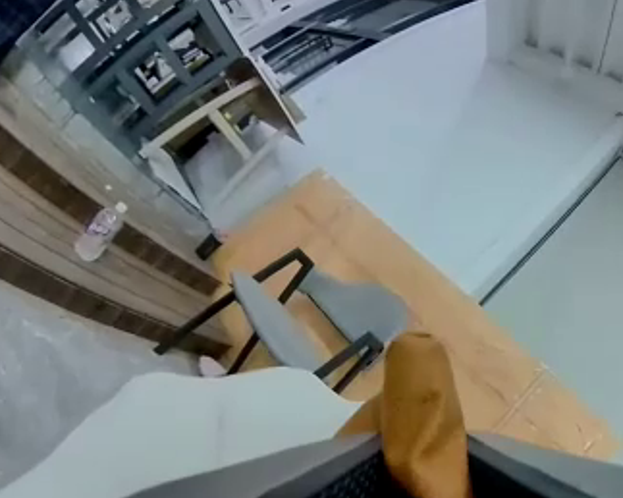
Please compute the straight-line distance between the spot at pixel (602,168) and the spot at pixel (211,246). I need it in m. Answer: 2.26 metres
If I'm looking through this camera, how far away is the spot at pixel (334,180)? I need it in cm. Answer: 165 centimetres
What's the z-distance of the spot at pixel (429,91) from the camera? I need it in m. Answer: 1.92 metres
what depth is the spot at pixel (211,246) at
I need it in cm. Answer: 153 centimetres
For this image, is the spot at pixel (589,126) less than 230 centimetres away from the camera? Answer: yes
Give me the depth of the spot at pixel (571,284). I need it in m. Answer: 1.01 metres
